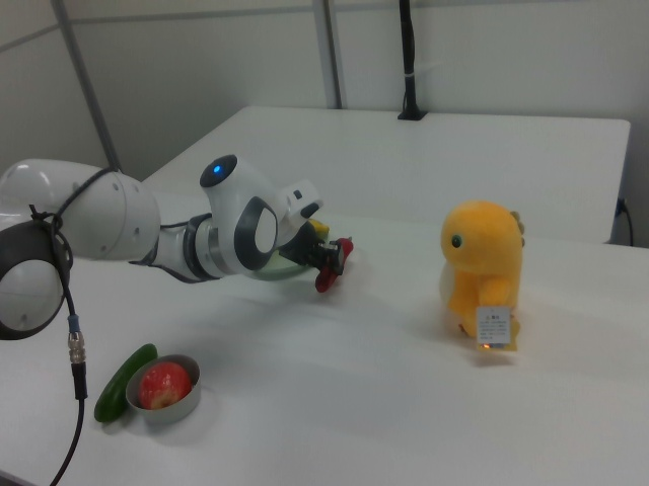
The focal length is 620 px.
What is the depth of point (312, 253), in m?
1.107
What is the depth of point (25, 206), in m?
0.628
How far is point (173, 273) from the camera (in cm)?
96.0
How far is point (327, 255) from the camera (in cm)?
113.5
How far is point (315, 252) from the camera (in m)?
1.106
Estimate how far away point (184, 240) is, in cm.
94.2
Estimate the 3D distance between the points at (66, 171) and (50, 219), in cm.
5.9
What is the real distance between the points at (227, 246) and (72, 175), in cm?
28.1
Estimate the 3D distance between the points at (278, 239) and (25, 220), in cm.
46.5
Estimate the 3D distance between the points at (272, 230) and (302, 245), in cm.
13.3
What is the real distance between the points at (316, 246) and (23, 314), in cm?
59.0
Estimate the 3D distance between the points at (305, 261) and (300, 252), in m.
0.075
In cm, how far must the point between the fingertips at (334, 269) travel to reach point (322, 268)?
2.2
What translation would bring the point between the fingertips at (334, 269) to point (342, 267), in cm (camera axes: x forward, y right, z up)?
-2.2, 1.5, 0.5
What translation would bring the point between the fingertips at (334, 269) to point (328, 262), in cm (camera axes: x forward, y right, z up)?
-6.1, -1.2, 1.6
